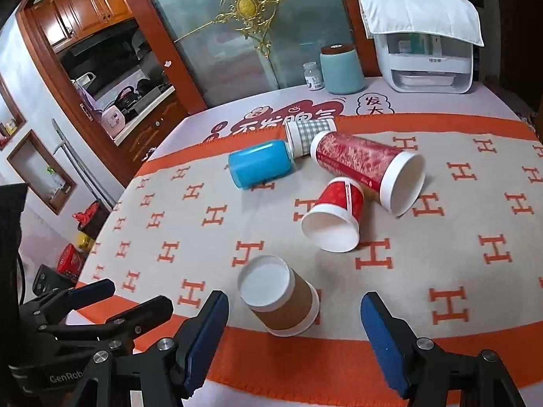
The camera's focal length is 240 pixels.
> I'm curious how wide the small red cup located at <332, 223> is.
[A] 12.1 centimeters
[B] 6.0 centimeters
B
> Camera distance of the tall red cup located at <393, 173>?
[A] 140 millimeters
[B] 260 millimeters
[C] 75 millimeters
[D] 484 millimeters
B
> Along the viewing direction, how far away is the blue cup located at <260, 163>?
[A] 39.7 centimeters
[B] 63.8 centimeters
A
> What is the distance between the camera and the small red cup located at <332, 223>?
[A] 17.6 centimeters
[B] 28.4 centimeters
B
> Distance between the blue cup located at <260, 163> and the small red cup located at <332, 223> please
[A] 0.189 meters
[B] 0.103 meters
A
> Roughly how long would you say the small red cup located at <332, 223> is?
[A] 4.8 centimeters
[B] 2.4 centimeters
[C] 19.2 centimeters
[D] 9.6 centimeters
D
